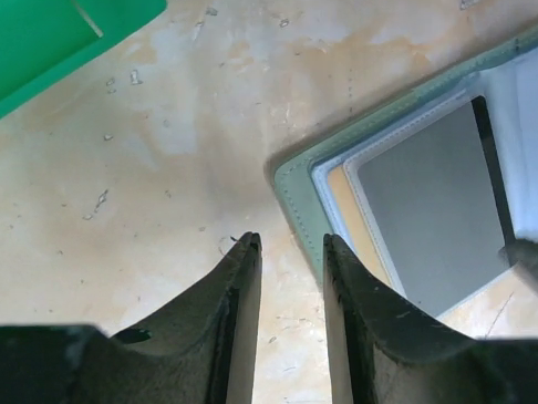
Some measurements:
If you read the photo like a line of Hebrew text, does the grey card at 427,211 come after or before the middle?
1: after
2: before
2
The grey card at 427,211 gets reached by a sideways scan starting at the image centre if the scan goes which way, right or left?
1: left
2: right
2
